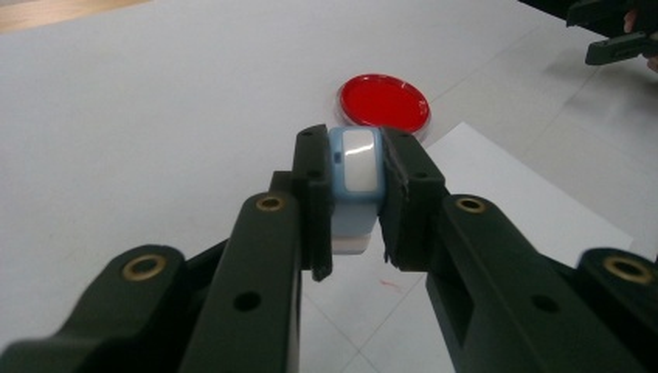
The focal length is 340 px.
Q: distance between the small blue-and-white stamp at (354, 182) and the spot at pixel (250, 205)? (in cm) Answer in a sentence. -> As the crow flies, the small blue-and-white stamp at (354, 182) to the spot at pixel (250, 205) is 3.5 cm.
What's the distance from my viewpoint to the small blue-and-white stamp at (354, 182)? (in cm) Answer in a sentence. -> Looking through the camera, the small blue-and-white stamp at (354, 182) is about 10.1 cm away.
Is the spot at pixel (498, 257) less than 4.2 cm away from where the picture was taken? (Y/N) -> N
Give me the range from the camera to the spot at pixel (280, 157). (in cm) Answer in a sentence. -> In camera coordinates, the spot at pixel (280, 157) has a depth of 24.4 cm.
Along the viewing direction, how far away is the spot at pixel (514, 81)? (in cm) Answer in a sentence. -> The spot at pixel (514, 81) lies at roughly 35.7 cm from the camera.
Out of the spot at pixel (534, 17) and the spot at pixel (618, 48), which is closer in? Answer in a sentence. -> The nearer to the camera, of the spot at pixel (534, 17) and the spot at pixel (618, 48), is the spot at pixel (618, 48).
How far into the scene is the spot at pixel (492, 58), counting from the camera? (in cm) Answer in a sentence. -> The spot at pixel (492, 58) is at a depth of 38.3 cm.
